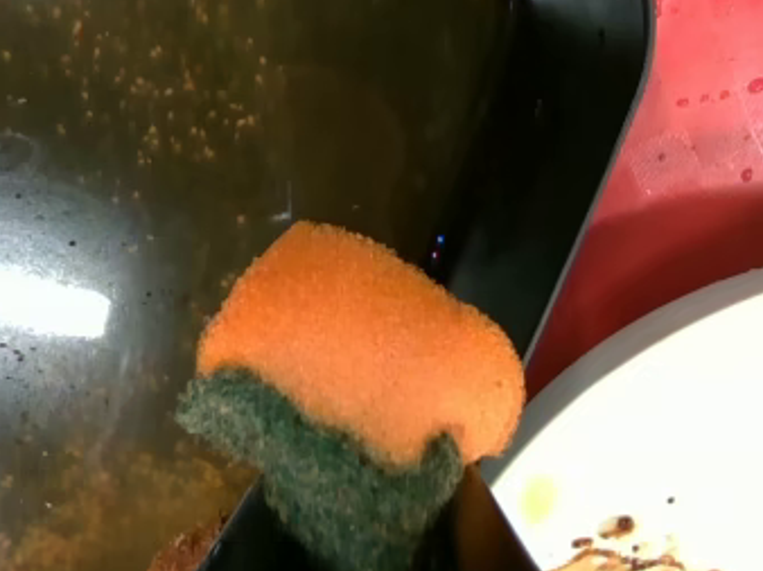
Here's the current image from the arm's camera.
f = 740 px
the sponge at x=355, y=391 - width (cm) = 3.2
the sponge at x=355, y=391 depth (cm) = 7.6
